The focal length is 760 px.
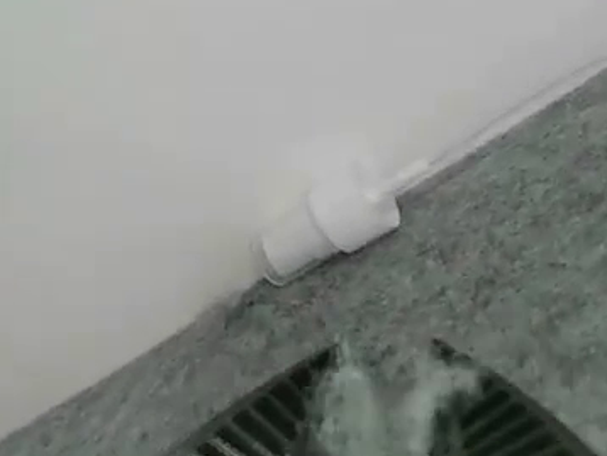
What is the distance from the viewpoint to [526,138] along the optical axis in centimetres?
19.8

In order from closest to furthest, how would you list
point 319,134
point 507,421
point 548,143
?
point 507,421 → point 548,143 → point 319,134

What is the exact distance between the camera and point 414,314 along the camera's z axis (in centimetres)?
17.6

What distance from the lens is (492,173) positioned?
19.6 centimetres

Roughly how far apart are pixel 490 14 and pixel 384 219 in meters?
0.06

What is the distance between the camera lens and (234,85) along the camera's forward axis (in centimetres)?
20.2

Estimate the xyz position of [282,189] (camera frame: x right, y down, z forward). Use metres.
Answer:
(-0.006, -0.011, 0.220)

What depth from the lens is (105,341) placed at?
0.795 ft

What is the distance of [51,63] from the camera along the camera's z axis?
19.4 centimetres

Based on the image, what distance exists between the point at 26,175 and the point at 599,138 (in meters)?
0.15

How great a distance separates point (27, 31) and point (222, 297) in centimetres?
9.2

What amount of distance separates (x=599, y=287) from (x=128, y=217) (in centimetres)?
13.0

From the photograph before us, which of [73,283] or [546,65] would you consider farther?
[73,283]

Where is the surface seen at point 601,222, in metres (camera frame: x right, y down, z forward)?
(0.064, -0.001, 0.160)

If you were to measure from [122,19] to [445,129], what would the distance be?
0.295 feet

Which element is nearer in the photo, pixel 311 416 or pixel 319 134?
pixel 311 416

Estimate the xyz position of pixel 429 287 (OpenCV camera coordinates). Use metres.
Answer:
(0.030, 0.014, 0.179)

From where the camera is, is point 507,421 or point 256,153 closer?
point 507,421

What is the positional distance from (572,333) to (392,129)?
89 millimetres

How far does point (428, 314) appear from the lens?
17.3 cm

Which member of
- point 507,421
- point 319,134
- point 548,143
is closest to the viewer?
point 507,421

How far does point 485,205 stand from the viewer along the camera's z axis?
0.617 ft

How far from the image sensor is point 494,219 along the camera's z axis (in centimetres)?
18.2
